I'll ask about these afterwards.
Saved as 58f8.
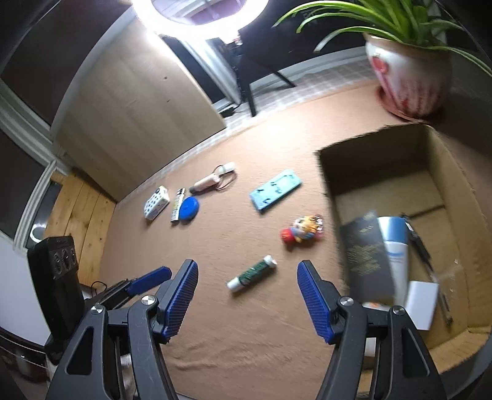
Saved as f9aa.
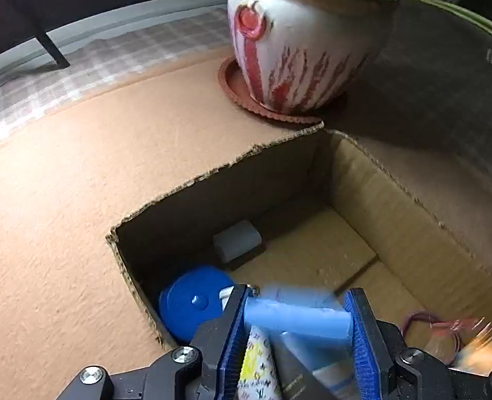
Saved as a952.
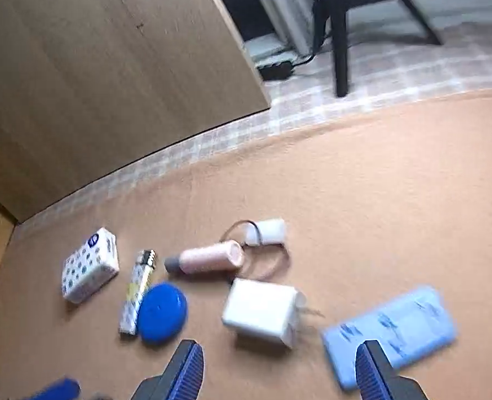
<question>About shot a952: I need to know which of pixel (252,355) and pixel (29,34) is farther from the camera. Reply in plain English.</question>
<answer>Given pixel (252,355) and pixel (29,34), the farther one from the lens is pixel (29,34).</answer>
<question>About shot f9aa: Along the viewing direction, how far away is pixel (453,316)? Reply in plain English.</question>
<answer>Pixel (453,316) sits 18.6 centimetres from the camera.</answer>
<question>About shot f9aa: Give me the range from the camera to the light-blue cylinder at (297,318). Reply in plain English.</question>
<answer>Relative to the camera, the light-blue cylinder at (297,318) sits at a depth of 11.2 centimetres.</answer>
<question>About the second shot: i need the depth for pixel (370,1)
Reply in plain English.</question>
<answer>The distance between the lens and pixel (370,1) is 20.5 centimetres.</answer>
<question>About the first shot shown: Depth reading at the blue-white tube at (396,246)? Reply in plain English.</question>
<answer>The image puts the blue-white tube at (396,246) at a depth of 13.8 centimetres.</answer>
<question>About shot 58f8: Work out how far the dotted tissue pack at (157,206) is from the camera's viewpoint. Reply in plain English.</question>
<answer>The estimated depth of the dotted tissue pack at (157,206) from the camera is 42.2 centimetres.</answer>
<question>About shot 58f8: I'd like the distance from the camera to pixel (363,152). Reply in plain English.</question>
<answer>The distance from the camera to pixel (363,152) is 19.9 centimetres.</answer>
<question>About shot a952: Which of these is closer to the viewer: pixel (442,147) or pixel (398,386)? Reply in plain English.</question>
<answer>Of pixel (442,147) and pixel (398,386), the shallower in depth is pixel (398,386).</answer>
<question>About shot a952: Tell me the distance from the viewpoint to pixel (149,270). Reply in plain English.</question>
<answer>Relative to the camera, pixel (149,270) sits at a depth of 30.6 centimetres.</answer>
